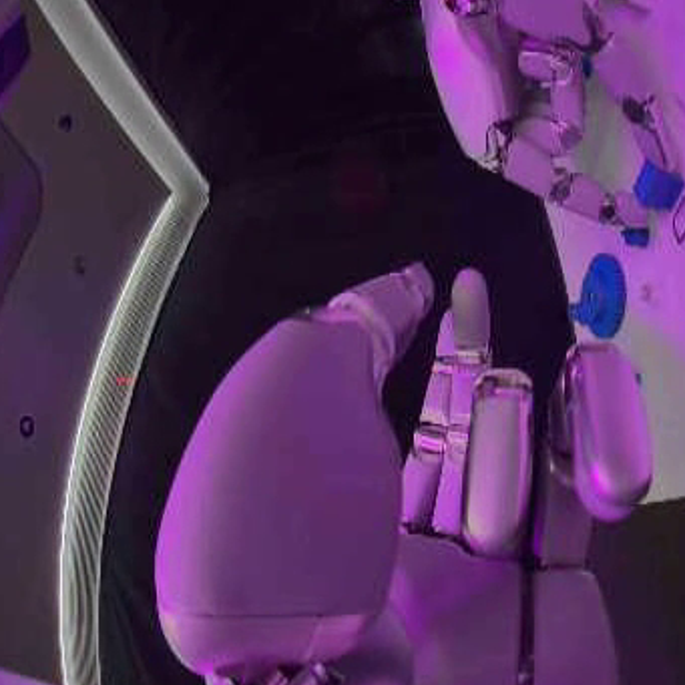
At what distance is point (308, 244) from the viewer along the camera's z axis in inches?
42.46

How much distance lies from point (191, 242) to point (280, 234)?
782 mm

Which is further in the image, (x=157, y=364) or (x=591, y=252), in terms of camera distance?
(x=157, y=364)

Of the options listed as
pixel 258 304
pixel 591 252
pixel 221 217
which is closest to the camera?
pixel 591 252

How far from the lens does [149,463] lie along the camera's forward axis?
1010 millimetres

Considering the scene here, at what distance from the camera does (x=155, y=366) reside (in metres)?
1.23

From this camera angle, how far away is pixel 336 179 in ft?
3.88

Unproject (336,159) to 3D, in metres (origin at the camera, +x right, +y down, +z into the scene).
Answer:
(-0.046, -0.724, 1.252)

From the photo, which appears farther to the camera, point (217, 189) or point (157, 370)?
point (217, 189)

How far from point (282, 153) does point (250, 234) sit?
0.52 meters

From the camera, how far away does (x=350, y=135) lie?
4.269 feet

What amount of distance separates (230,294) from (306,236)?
1.288 ft

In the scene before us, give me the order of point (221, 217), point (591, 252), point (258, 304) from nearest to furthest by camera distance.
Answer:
point (591, 252) < point (258, 304) < point (221, 217)

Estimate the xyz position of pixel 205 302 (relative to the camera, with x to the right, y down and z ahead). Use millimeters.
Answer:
(-652, -161, 1224)

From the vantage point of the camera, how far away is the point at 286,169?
139.9 cm

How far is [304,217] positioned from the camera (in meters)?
1.15

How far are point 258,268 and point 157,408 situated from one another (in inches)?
27.59

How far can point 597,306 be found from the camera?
0.591 feet

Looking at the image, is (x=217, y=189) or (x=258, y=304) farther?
(x=217, y=189)

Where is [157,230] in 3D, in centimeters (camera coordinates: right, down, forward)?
(-120.9, -59.9, 152.5)

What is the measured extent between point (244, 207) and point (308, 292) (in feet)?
2.52

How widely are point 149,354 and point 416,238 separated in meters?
1.41

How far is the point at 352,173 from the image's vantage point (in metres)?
1.16
